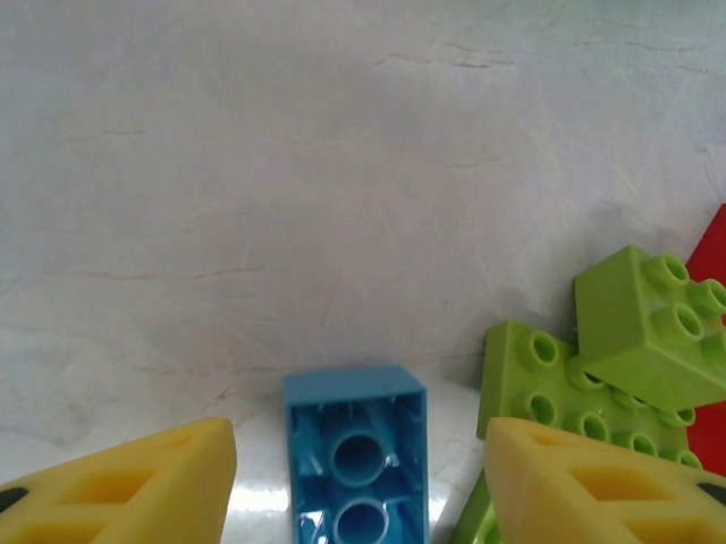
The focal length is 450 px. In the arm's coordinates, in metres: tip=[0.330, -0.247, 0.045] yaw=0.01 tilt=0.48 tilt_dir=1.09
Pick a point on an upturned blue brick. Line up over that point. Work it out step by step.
Upturned blue brick: at (355, 408)
Spot straight below the gripper: (353, 431)
Gap right in the picture: about 0.001 m
Gap up in the picture: about 0.004 m
Picture right, in the arm's axes = (cos(yaw), sin(yaw)) = (cos(0.01), sin(0.01)) = (1.000, 0.010)
Picture up, in the arm's axes = (-sin(yaw), cos(yaw)) = (-0.010, 1.000)
Move = gap right * picture right + gap up * picture up = 0.001 * (1.000, 0.010) + 0.004 * (-0.010, 1.000) = (0.001, 0.004) m
Goal = tip + move = (0.330, -0.247) + (0.001, 0.004) = (0.331, -0.243) m
Distance to move = sqrt(0.001^2 + 0.004^2) = 0.004 m
Lined up to begin with (within 0.02 m)? 0.004 < 0.02, so yes
